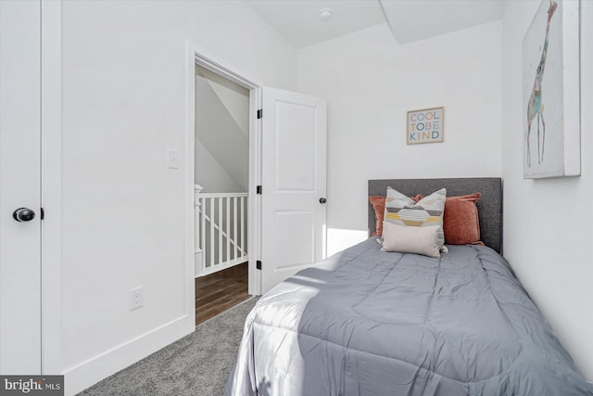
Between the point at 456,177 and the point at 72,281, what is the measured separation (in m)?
2.99

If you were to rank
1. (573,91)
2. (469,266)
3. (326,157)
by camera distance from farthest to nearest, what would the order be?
(326,157)
(469,266)
(573,91)

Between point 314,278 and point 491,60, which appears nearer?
point 314,278

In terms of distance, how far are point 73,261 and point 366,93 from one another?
2.94 meters

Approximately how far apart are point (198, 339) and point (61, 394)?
30.1 inches

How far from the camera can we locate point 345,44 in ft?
10.8

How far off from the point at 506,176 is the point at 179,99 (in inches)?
101

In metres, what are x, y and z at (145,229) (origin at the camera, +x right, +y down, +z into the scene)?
(-0.95, 0.20, 1.85)

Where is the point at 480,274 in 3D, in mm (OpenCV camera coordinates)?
(956, 395, 1524)

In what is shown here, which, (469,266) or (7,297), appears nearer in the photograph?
(7,297)

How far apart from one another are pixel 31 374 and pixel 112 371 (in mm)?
378

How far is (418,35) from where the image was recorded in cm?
285

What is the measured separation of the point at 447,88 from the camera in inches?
110

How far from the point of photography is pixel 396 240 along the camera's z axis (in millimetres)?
2027

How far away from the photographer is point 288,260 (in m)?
3.08

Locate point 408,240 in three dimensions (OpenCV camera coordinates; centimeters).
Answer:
(76, 29, 199)

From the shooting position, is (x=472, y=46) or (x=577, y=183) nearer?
(x=577, y=183)

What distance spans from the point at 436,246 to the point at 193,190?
69.1 inches

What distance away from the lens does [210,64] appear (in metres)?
2.34

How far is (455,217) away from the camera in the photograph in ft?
7.73

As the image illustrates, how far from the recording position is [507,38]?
2.30 meters

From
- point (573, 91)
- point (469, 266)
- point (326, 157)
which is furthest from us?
point (326, 157)

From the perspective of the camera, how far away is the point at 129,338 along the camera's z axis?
1755mm
